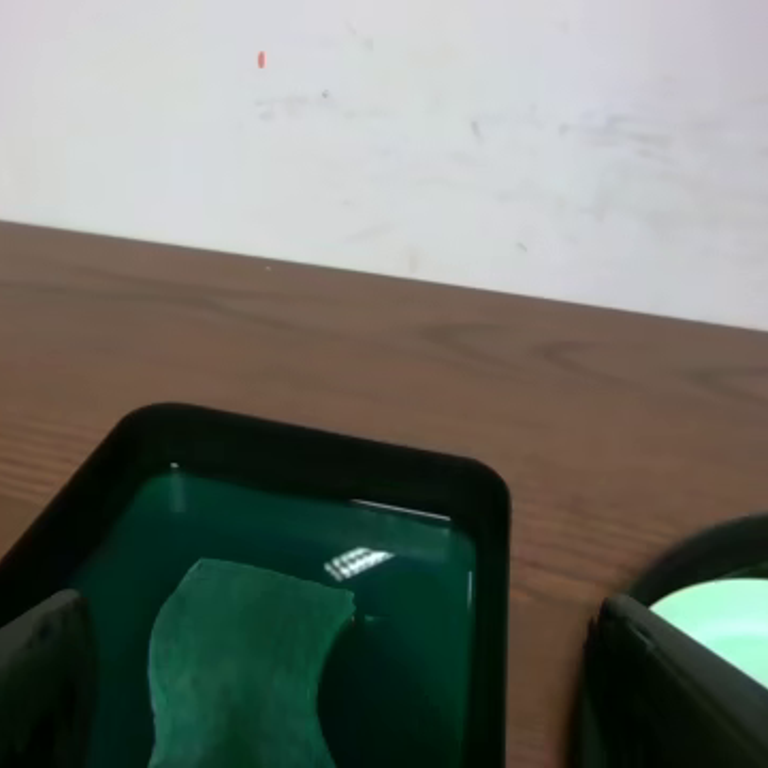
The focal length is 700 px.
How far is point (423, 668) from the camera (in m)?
0.28
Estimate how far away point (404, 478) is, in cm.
34.6
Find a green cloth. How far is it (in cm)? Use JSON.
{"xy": [244, 653], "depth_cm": 24.8}
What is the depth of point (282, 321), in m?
0.53
